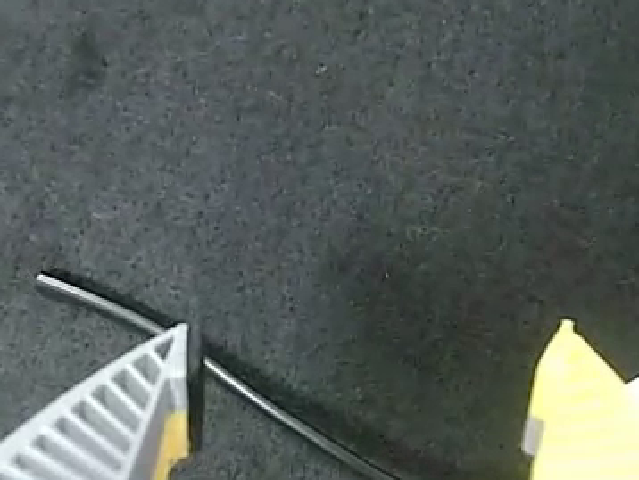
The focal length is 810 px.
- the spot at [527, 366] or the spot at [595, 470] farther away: The spot at [527, 366].
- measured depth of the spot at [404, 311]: 7.2 inches.
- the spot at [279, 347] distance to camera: 7.1 inches.
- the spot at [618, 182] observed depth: 7.3 inches.
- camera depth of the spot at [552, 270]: 7.3 inches.
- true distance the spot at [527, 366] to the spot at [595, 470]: 3.4 inches.
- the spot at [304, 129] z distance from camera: 7.0 inches.
